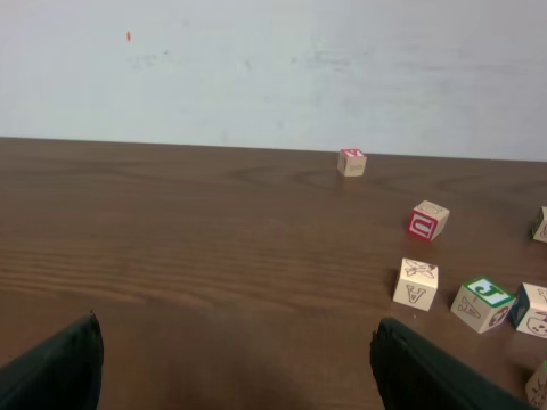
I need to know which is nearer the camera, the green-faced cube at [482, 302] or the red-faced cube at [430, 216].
The closer one is the green-faced cube.

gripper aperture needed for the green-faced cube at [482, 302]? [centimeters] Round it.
I'd estimate 4 centimeters.

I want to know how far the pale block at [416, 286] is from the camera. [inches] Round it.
About 12 inches.

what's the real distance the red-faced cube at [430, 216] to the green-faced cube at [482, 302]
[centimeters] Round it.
Around 12 centimeters.

